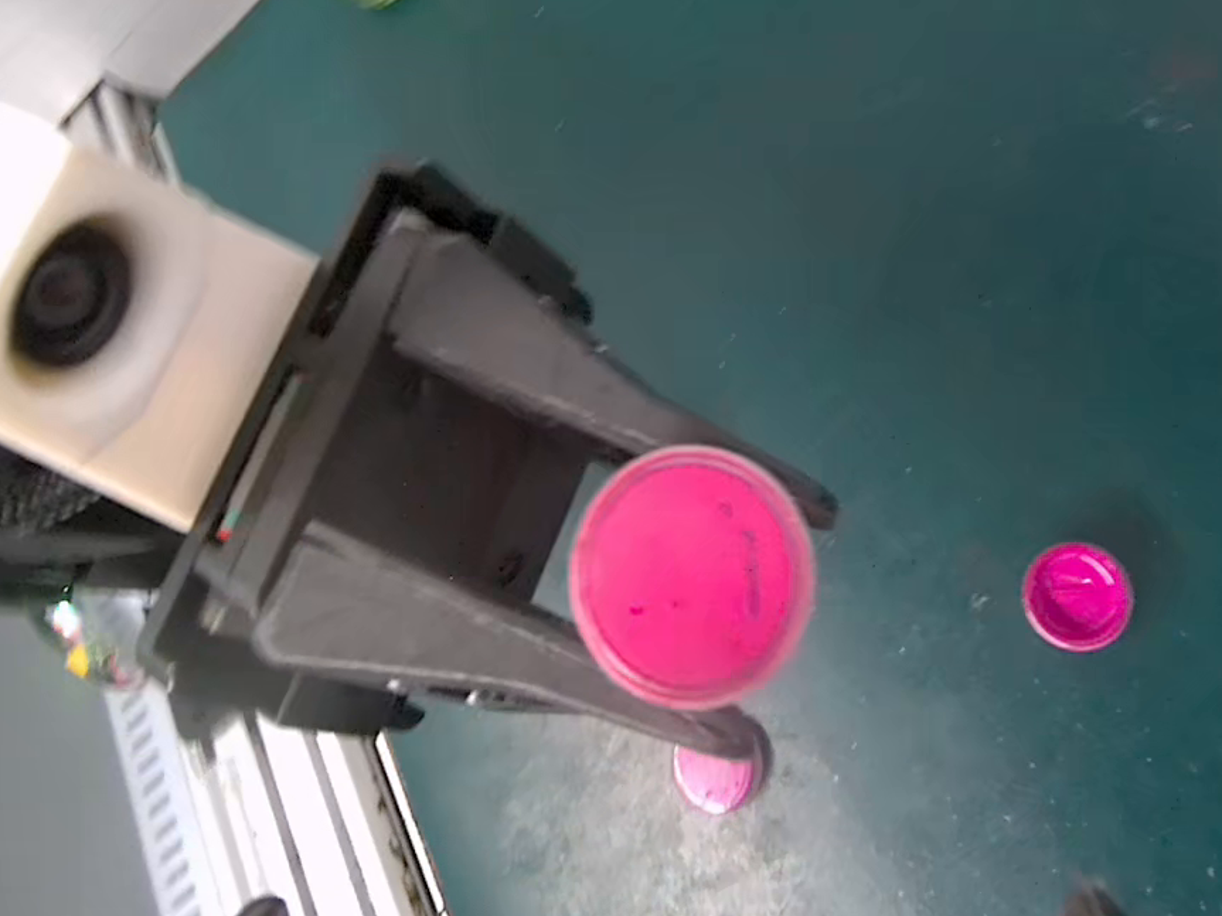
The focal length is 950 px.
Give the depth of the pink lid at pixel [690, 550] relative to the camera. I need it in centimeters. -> 12.9
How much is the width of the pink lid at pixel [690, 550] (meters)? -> 0.033
